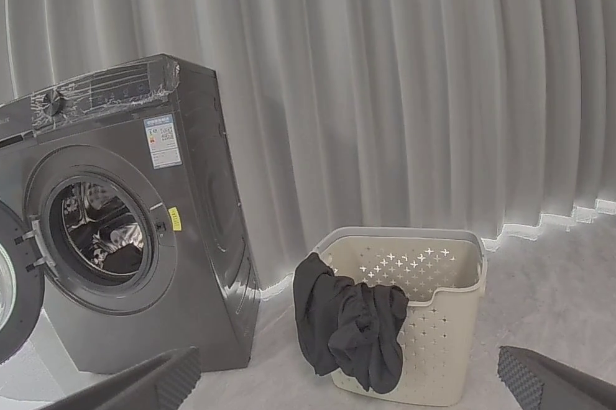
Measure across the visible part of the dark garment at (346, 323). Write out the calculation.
Actual size ~ 20.1 cm
Edges: (295, 307), (396, 339)
Apparent size = sqrt((396 - 295)**2 + (339 - 307)**2) = 106 px
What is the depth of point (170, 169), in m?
0.650
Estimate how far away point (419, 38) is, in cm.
111.3
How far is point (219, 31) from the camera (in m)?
0.954
